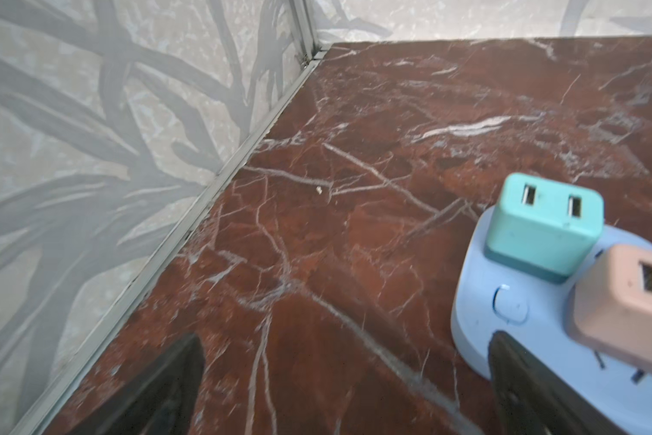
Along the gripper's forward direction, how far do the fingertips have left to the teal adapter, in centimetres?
4.5
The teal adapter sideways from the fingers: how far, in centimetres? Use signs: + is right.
9.0
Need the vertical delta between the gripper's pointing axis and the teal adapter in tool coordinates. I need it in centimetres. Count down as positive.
-1.5
